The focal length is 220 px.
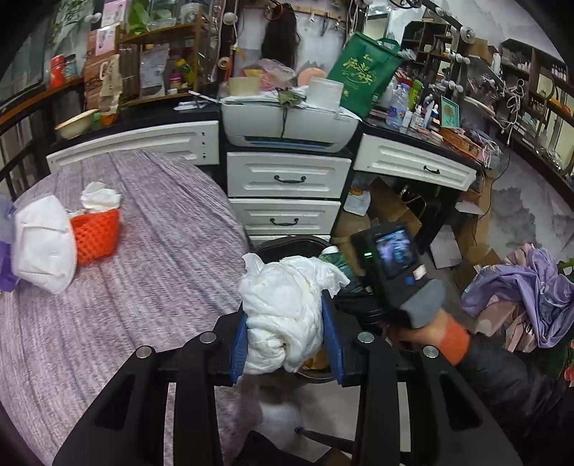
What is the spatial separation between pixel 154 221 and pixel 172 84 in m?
0.752

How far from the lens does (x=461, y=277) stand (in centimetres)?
109.7

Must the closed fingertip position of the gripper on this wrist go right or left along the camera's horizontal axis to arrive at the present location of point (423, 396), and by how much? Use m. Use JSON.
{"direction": "right", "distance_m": 0.041}

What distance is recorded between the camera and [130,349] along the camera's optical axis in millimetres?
133

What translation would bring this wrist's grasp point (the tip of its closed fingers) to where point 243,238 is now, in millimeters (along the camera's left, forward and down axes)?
(49, 114, -37)

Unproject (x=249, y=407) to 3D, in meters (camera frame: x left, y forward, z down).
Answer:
(0.029, 0.132, 0.129)

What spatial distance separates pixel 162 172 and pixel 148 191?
6.1cm

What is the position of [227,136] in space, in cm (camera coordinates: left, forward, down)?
(18.4, 60.0, -31.6)

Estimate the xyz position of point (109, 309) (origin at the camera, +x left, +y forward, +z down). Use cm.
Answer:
(17.1, 15.1, 6.6)

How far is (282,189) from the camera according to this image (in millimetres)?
766

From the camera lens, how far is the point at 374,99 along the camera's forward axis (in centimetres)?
63.7

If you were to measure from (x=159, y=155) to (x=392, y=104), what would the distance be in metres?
0.810

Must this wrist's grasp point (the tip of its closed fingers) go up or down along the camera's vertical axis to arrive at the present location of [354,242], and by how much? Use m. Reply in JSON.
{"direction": "up", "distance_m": 0.032}

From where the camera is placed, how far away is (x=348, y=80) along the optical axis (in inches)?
23.57

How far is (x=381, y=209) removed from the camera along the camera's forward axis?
1.091 metres

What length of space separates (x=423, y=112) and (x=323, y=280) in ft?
3.879

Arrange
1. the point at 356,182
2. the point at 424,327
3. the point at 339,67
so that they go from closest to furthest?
the point at 424,327
the point at 339,67
the point at 356,182

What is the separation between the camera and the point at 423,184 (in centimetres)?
116.9

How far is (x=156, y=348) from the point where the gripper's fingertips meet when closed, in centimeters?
12.0

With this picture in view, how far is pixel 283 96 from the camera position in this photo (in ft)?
1.656

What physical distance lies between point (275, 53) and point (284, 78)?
19.2 cm

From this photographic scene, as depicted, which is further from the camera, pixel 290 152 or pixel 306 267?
pixel 290 152

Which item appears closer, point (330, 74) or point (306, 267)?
point (306, 267)

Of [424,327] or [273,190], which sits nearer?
[424,327]

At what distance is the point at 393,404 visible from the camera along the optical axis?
4.2cm

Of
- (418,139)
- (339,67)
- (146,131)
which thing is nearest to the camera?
(146,131)

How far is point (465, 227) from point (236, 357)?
70.72 inches
